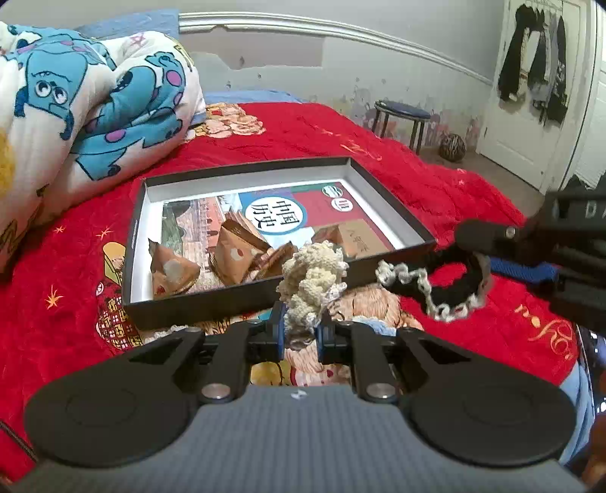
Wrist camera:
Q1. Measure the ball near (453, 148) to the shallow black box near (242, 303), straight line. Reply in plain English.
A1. The segment joining the ball near (453, 148) and the shallow black box near (242, 303) has a length of 231.7 centimeters.

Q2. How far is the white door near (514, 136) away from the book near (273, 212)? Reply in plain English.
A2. A string stretched from the white door near (514, 136) to the book near (273, 212) would measure 289.3 centimeters.

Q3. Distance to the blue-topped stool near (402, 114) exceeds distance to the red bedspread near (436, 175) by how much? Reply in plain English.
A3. Seen from the camera, the blue-topped stool near (402, 114) lies further off than the red bedspread near (436, 175) by about 67.6 centimeters.

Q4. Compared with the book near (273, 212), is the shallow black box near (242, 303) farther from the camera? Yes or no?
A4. No

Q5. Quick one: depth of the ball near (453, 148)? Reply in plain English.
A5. The ball near (453, 148) is at a depth of 197.3 centimeters.

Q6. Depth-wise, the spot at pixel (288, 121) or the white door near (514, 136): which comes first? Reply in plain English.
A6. Looking at the spot at pixel (288, 121) and the white door near (514, 136), the camera sits closer to the spot at pixel (288, 121).

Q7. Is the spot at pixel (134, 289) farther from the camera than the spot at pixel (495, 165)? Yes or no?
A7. No

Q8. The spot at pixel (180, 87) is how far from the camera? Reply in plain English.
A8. As far as I can tell, the spot at pixel (180, 87) is 41.8 centimeters from the camera.

